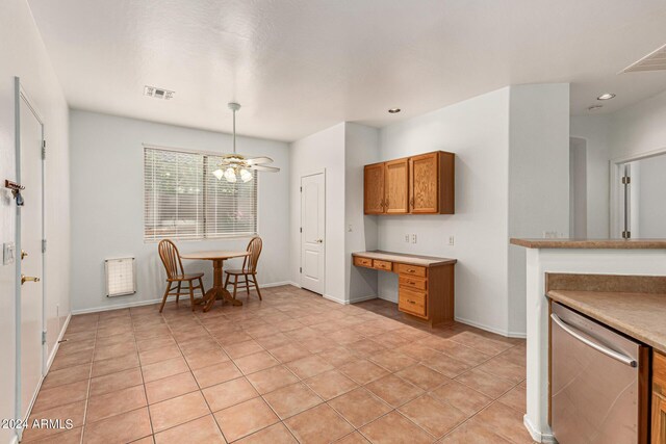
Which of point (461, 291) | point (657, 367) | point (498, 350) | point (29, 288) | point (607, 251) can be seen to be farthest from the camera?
point (461, 291)

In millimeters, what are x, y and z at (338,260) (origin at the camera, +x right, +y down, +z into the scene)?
(90, 608, 5016)

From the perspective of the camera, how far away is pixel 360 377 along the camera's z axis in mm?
2617

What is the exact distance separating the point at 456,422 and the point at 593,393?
2.86ft

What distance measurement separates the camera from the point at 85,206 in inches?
173

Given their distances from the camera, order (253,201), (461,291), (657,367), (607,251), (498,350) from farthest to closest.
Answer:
(253,201) → (461,291) → (498,350) → (607,251) → (657,367)

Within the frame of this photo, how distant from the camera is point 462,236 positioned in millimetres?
4004

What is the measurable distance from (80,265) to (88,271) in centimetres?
13

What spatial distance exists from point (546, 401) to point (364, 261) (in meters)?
3.02

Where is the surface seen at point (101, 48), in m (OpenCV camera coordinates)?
(-2.02, -1.52, 2.78)

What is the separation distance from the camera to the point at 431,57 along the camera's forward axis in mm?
2912

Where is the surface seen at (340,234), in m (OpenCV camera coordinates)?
(0.12, 0.20, 4.96)

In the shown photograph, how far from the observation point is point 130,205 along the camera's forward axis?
4719 mm

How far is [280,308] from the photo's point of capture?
4.64m

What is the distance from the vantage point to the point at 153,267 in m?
4.89

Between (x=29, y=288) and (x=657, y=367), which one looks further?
(x=29, y=288)

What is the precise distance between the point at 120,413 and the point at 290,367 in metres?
1.25

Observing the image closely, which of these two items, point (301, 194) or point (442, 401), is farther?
point (301, 194)

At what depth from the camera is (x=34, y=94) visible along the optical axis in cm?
240

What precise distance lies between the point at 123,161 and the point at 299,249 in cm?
311

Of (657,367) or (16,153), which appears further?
(16,153)

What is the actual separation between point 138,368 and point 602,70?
520 centimetres

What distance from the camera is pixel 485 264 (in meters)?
3.76
